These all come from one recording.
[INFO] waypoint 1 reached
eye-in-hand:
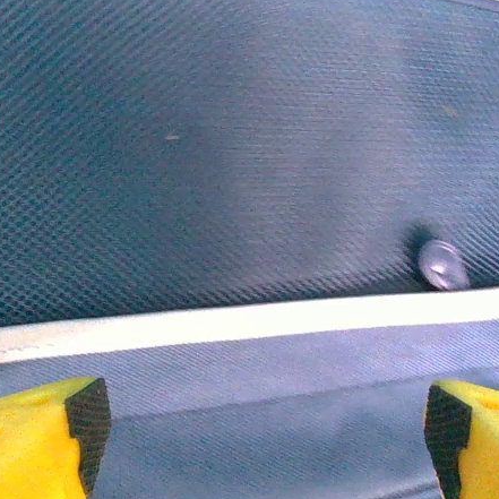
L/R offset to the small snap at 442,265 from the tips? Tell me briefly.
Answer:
It comes to 58 millimetres to the right.
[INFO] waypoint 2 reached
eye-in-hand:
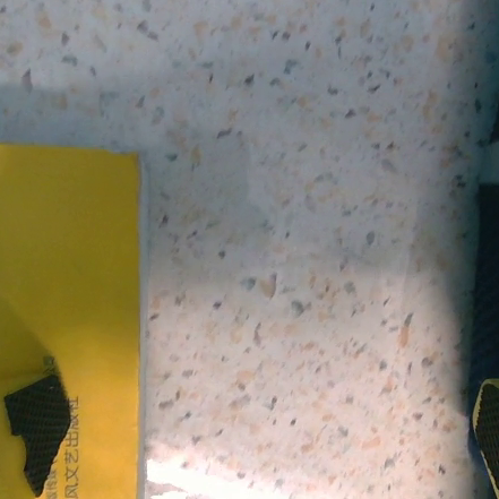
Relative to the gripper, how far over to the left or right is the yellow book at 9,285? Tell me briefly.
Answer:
I'd say 51 millimetres to the left.
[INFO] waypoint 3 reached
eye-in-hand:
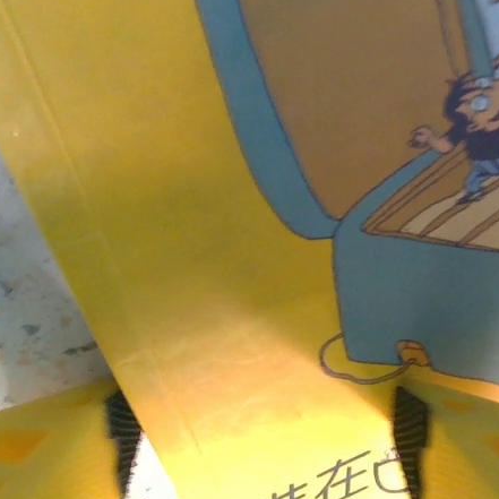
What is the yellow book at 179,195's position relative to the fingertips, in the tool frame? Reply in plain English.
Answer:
14 millimetres to the left, 47 millimetres up and 1 millimetre back from the fingertips.
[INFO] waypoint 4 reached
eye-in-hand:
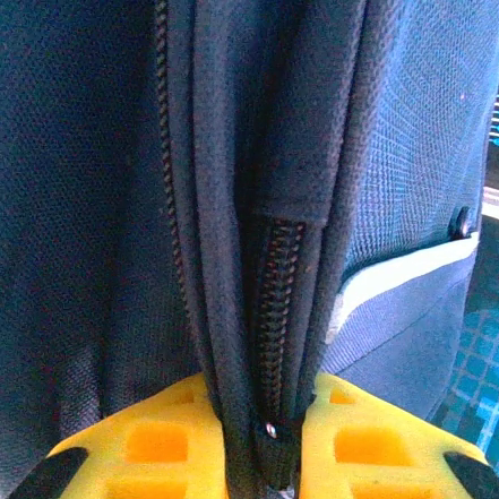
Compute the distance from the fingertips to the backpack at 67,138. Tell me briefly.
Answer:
About 67 millimetres.
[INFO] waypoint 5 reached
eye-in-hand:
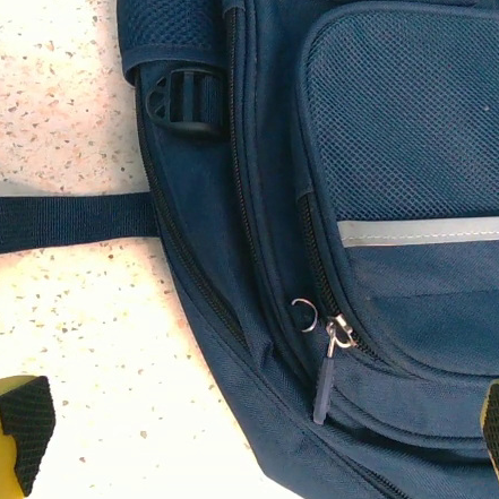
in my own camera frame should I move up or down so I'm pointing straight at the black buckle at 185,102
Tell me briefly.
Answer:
Up, toward the black buckle at 185,102.
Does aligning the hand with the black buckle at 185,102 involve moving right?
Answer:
No.
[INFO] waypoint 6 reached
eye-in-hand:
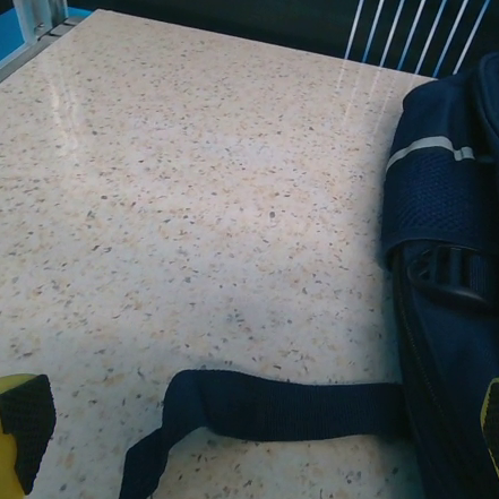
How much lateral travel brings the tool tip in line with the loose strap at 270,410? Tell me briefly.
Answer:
Maybe 3 millimetres to the right.
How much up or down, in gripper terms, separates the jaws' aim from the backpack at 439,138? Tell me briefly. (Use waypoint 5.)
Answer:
Just 27 millimetres up.
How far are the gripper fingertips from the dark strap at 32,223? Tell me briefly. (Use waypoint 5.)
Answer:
approx 156 millimetres
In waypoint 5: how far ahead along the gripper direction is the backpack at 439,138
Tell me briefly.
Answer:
Estimated 116 millimetres.
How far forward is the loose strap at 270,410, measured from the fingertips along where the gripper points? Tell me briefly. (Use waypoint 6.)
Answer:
Roughly 59 millimetres ahead of the tips.
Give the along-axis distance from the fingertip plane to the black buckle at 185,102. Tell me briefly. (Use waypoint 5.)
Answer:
About 137 millimetres, forward only.
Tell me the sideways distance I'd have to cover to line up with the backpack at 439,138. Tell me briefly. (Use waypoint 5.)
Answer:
For the backpack at 439,138: 72 millimetres to the right.
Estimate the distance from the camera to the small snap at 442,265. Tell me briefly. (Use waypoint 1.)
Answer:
About 142 millimetres.
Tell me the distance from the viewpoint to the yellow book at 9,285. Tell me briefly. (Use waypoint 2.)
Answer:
About 87 millimetres from the camera.
